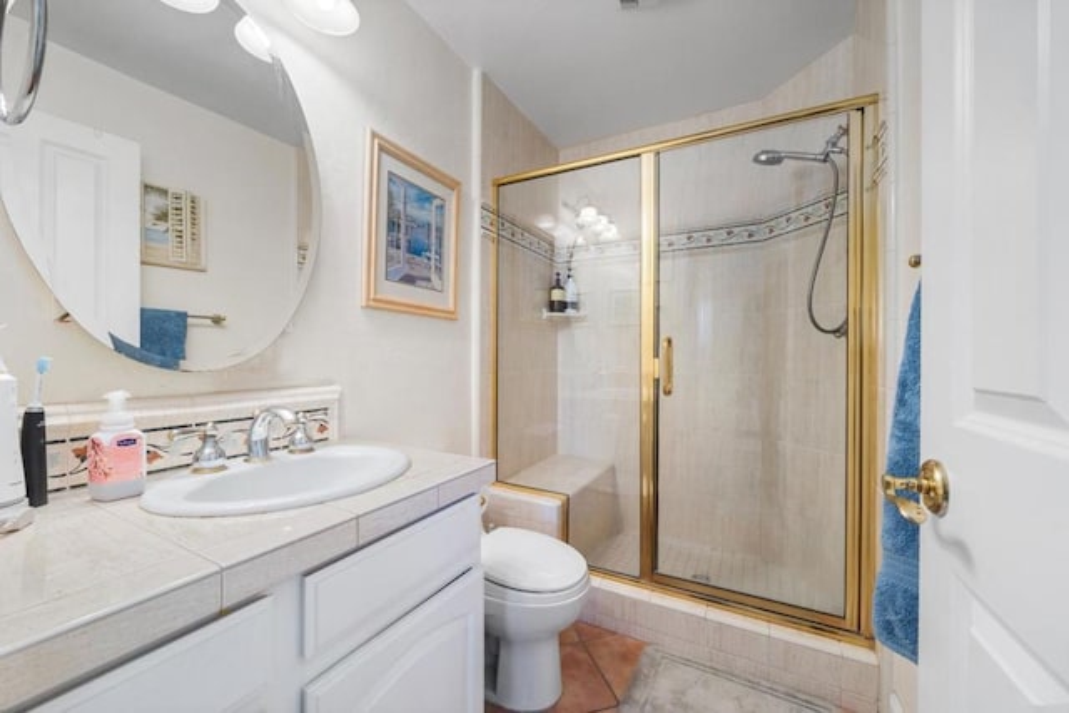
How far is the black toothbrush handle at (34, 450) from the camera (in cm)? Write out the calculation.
Opposite edges: (32, 406), (36, 507)
True size ≈ 16.0 cm
Apparent size = sqrt((36 - 32)^2 + (507 - 406)^2) = 101 px
Focal length ≈ 430 px
Distance = focal length * true size / apparent size = 430 * 16.0 / 101 = 68.1 cm
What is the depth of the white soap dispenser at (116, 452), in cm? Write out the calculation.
Opposite edges: (118, 389), (118, 500)
True size ≈ 18.9 cm
Apparent size = 500 - 389 = 111 px
Distance = focal length * true size / apparent size = 430 * 18.9 / 111 = 73.2 cm
